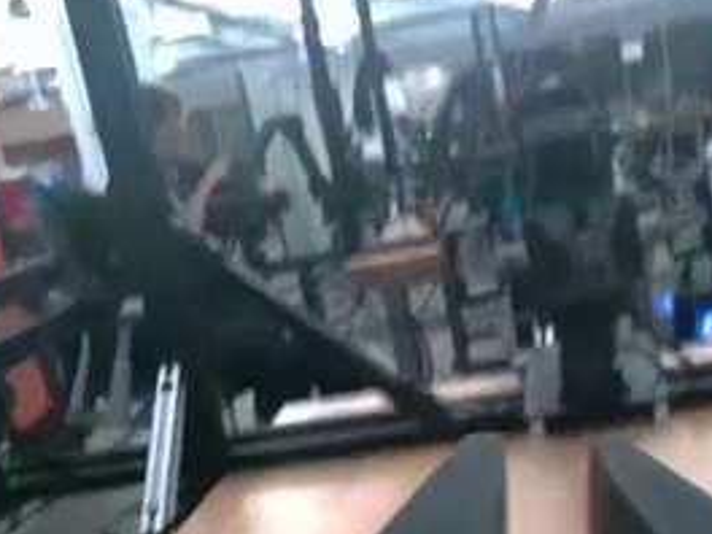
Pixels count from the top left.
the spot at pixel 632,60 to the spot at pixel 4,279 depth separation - 306.5 centimeters.
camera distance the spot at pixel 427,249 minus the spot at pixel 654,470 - 197.5 centimeters.
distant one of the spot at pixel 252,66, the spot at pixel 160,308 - The spot at pixel 252,66.
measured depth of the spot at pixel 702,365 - 76.1 centimeters.
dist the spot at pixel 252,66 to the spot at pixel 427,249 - 197.1 centimeters.
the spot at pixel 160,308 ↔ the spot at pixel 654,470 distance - 75.2 centimeters.
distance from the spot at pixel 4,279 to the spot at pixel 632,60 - 360.6 centimeters.
